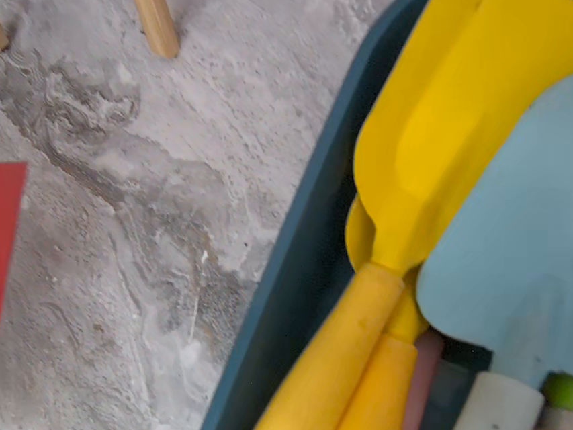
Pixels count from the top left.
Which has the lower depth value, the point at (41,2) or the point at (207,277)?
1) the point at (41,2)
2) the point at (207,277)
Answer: 2
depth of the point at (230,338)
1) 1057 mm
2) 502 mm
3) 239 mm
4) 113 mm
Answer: 3
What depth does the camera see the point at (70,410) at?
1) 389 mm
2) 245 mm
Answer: 2
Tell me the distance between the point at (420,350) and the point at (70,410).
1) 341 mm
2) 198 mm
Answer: 2
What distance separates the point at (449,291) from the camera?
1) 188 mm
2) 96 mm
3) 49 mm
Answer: 1
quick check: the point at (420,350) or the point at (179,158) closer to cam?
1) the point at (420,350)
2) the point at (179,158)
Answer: 1
